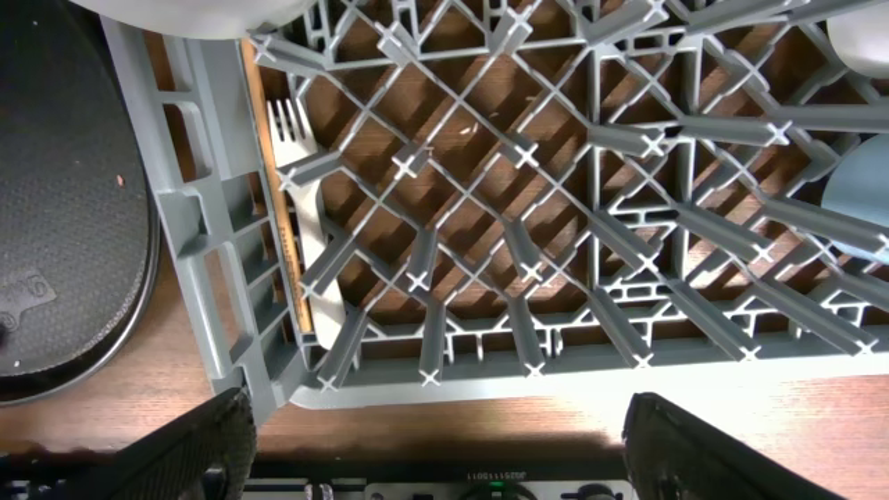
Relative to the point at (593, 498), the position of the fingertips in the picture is higher.
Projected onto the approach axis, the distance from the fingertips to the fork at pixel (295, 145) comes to 19.2 cm.
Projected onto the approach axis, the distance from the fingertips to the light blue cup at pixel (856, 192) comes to 15.9 cm.
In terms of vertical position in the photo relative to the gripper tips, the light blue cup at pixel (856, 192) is further up.
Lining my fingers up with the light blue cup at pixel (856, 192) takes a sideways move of 22.1 cm right.
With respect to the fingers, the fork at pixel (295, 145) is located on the left.
